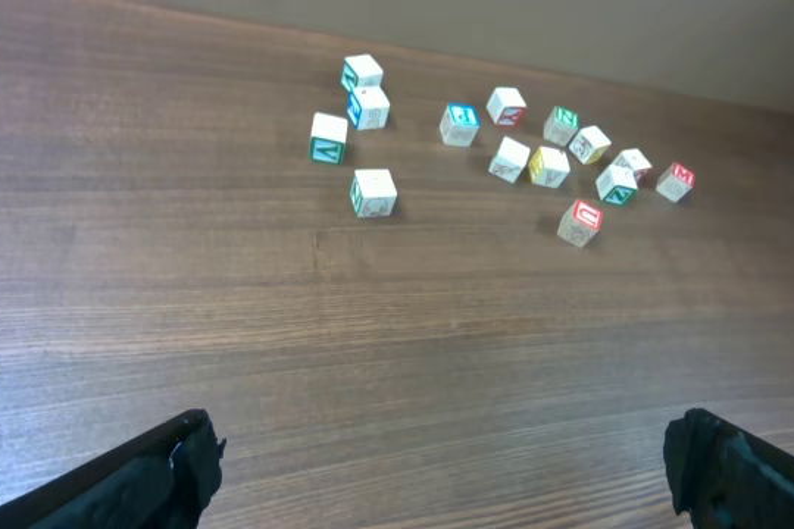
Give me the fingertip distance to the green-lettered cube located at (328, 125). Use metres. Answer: approximately 0.376 m
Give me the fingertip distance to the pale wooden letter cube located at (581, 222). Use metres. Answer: approximately 0.394 m
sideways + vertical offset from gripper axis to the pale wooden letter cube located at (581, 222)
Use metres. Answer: right by 0.126 m, down by 0.093 m
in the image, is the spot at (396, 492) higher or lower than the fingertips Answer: lower
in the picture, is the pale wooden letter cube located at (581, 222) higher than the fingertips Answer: yes
